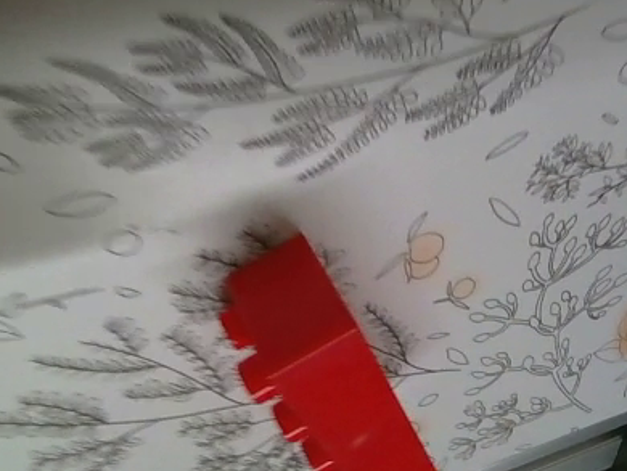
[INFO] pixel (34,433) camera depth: 14.0 cm
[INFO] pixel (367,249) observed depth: 14.4 cm
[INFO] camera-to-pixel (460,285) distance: 16.1 cm
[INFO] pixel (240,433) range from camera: 16.3 cm
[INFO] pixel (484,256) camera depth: 15.8 cm
